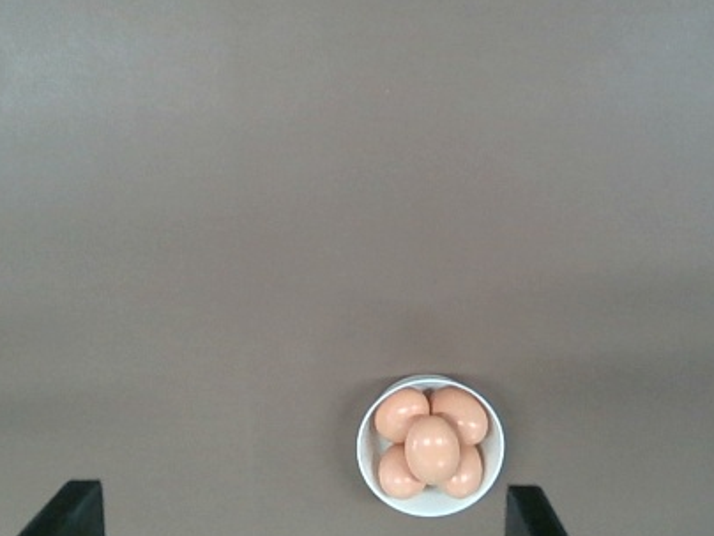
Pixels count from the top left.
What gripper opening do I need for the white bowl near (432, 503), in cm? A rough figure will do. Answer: 12
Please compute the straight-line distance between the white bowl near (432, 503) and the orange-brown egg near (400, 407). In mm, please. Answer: 89
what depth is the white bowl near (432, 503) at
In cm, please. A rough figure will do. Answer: 56
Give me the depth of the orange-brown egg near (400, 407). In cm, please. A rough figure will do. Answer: 54
